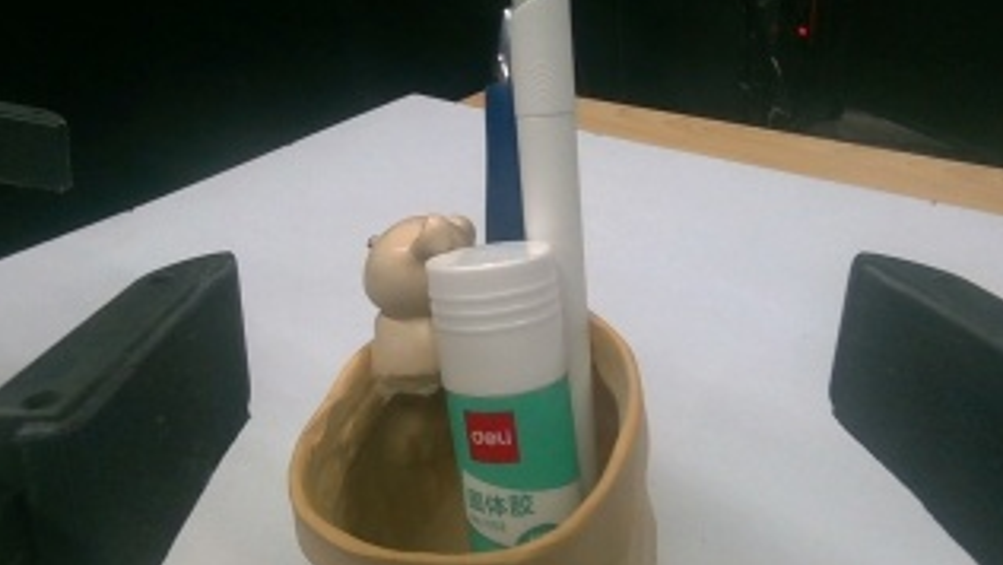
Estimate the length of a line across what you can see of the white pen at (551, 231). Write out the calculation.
True span ≈ 1.2 cm
Endpoints: (528, 233), (582, 230)
Apparent span = √((582 - 528)² + (233 - 230)²) = 54 px
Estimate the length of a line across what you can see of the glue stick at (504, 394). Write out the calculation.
True span ≈ 2.3 cm
Endpoints: (449, 402), (566, 387)
Apparent span = √((566 - 449)² + (402 - 387)²) = 118 px
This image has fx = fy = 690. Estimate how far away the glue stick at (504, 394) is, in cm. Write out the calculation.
Depth = focal length · true span / apparent span = 690 · 2.3 / 118 = 13.4 cm
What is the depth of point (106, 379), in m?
0.07
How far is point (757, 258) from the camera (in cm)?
30.8
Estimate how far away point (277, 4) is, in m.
1.05
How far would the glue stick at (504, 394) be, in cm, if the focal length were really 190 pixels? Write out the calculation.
Depth = focal length · true span / apparent span = 190 · 2.3 / 118 = 3.7 cm
